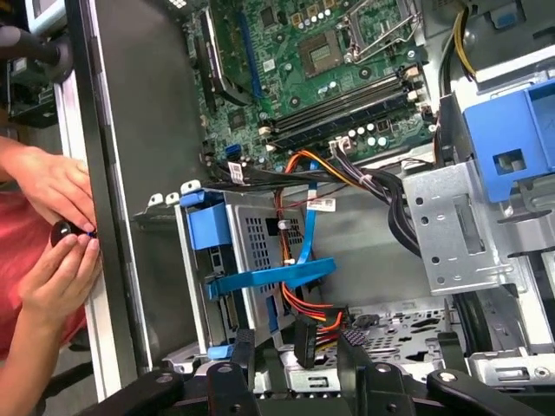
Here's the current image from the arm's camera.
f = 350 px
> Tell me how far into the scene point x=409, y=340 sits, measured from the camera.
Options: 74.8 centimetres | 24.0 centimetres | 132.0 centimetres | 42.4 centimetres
24.0 centimetres
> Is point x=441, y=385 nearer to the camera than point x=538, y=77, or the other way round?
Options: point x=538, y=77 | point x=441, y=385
point x=441, y=385
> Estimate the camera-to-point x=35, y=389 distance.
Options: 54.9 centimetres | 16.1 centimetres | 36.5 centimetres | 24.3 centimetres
54.9 centimetres
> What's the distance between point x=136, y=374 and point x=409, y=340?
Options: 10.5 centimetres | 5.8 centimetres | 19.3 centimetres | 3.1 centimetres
19.3 centimetres
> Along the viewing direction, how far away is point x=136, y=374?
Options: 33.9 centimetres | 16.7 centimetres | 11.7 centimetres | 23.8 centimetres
23.8 centimetres
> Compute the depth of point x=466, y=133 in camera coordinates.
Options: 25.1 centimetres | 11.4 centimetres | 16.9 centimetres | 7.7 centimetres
16.9 centimetres
